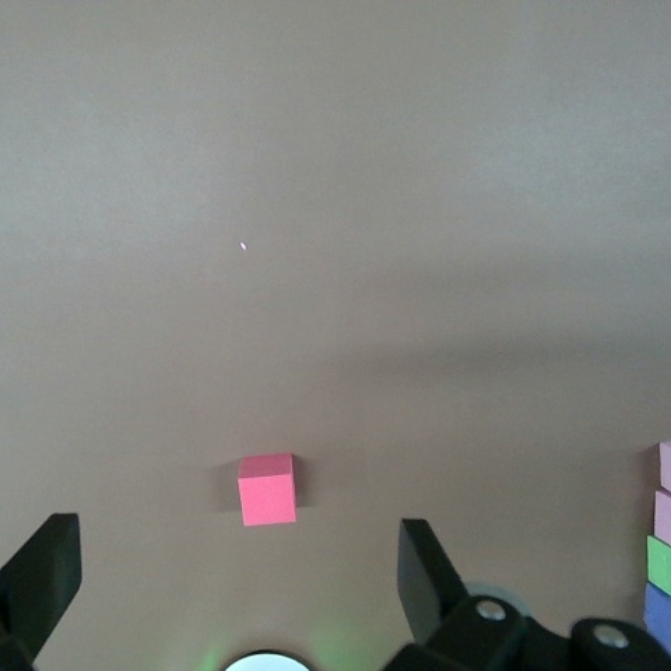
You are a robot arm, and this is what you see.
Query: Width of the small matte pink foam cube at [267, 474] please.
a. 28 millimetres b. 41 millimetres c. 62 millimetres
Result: c
